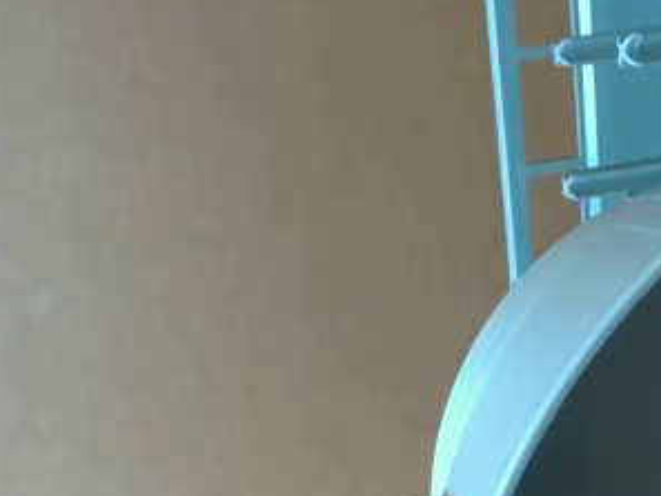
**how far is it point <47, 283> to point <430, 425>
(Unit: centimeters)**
Roughly 23.4 centimeters

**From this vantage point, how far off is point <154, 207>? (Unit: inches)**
Roughly 16.5 inches

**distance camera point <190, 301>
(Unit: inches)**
Roughly 16.9 inches

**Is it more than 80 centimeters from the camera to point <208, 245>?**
No

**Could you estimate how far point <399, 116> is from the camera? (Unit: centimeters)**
Roughly 42.1 centimeters

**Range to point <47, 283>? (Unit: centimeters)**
Roughly 42.2 centimeters

